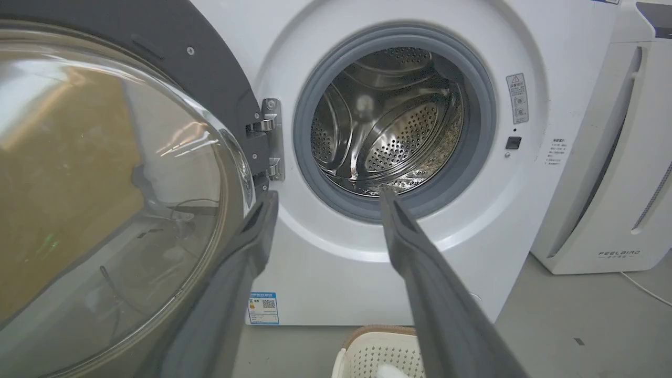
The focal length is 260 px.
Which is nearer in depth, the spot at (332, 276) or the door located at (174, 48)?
door located at (174, 48)

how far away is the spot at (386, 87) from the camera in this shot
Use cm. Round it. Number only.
74

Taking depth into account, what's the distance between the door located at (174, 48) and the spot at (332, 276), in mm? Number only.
466

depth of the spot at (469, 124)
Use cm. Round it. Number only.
44

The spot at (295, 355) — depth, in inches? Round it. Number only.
23

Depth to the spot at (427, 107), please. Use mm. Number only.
762

